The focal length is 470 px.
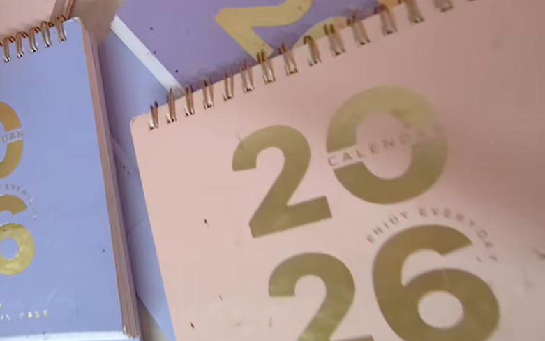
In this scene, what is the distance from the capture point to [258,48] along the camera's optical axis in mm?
201

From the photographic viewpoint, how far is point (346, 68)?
182mm

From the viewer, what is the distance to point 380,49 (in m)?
0.179

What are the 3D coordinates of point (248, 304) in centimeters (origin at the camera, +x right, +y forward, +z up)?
(-1.1, 18.3, -4.7)

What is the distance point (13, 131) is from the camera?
205 millimetres

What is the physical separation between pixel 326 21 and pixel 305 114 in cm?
3.9

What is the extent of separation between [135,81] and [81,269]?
0.087 m

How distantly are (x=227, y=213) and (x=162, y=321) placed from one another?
0.066m

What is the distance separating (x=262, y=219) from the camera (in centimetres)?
18.3

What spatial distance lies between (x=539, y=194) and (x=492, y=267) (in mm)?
24

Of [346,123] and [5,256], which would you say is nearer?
[346,123]

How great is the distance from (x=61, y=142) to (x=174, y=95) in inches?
2.24

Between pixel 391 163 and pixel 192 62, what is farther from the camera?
pixel 192 62

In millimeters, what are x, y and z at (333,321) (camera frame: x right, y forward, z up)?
(18, 177, -48)

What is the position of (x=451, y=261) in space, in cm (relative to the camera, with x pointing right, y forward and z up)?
(5.2, 17.1, -2.6)

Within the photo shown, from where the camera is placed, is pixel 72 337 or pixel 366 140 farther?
pixel 72 337

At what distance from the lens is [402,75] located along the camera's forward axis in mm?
178

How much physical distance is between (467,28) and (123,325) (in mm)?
167

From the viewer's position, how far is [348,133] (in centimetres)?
18.0

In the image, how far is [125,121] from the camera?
0.721 ft

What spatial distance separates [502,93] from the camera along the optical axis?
171 mm
